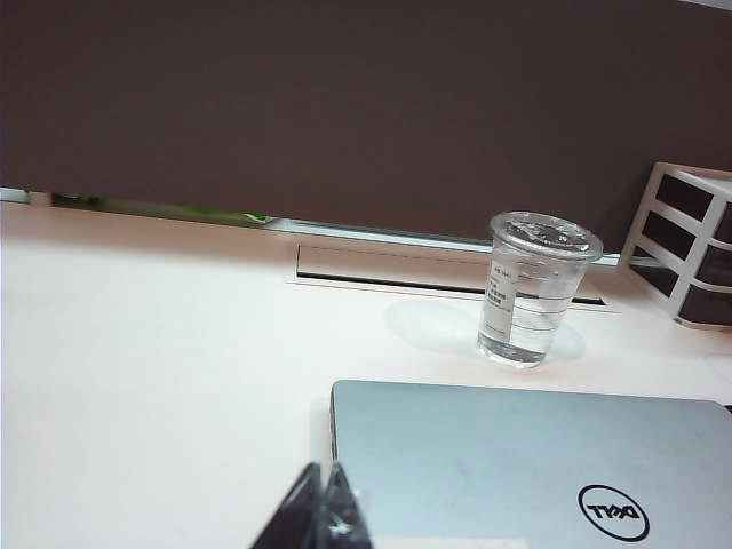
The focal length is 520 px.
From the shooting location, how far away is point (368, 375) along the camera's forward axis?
42.5cm

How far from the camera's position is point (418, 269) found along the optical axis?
2.100ft

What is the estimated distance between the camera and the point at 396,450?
0.323m

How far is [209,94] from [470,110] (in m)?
0.308

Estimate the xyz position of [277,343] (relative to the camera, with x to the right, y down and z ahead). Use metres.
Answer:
(-0.085, 0.058, 0.447)

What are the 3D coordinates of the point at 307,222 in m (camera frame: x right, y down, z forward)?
(-0.097, -0.076, 0.732)

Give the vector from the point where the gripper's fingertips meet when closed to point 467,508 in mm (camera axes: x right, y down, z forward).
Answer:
(60, 92, 196)

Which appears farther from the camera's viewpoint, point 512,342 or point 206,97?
point 206,97

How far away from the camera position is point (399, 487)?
296mm

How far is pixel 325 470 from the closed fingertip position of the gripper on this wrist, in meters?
0.249

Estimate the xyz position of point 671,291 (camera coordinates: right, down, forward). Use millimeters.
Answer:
(358, 18, 631)

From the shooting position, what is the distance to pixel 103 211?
0.656 m

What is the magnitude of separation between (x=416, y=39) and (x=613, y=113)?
0.266 metres

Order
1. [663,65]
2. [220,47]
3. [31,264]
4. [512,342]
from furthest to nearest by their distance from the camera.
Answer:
[663,65] > [220,47] > [31,264] > [512,342]

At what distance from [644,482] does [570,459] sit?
1.83 inches

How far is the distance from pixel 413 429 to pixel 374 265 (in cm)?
31.1

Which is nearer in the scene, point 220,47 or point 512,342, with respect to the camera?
point 512,342

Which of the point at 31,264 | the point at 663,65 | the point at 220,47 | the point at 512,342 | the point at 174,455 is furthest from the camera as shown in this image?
the point at 663,65

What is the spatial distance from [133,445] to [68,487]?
4.2 centimetres

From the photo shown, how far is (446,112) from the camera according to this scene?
0.633 metres

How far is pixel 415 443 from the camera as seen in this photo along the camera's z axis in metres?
0.331

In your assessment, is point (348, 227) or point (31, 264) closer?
point (31, 264)

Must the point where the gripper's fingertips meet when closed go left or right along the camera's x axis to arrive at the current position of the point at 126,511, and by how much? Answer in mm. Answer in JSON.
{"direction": "left", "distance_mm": 125}

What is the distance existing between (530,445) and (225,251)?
40.2 cm

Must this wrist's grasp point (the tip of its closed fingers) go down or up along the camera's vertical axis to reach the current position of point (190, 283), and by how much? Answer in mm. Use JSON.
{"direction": "up", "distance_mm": 31}

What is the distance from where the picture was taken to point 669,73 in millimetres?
635

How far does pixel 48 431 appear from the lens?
321mm
